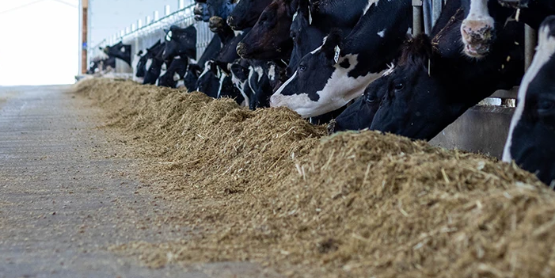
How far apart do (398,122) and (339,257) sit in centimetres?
259

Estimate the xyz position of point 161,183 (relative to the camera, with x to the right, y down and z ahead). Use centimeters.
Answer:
(-64, 24, 572)

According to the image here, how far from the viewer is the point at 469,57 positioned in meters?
5.64

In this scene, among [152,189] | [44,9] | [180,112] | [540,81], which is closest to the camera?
[540,81]

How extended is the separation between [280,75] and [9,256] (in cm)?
660

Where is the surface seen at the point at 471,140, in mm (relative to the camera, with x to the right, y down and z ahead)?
(1186, 9, 6387)

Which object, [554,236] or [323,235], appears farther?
[323,235]

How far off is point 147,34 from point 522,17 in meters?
24.0

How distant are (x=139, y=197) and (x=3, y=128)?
20.6 ft

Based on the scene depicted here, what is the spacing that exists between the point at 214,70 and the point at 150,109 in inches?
104

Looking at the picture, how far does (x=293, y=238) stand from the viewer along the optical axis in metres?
3.80

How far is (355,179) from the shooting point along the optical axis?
404cm

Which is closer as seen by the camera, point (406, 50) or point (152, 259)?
point (152, 259)

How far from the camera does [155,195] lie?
5.23 m

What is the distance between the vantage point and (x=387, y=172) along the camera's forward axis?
153 inches

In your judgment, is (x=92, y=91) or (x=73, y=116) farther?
(x=92, y=91)

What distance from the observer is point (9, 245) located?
385 cm

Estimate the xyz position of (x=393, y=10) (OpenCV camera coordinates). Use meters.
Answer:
(0.86, -0.96, 7.77)

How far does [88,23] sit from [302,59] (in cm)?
4097

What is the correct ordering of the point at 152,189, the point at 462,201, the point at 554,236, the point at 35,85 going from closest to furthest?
the point at 554,236, the point at 462,201, the point at 152,189, the point at 35,85

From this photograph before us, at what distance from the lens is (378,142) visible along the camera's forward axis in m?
4.30

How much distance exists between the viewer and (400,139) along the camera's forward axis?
4490mm

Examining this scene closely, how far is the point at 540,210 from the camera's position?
2825 millimetres
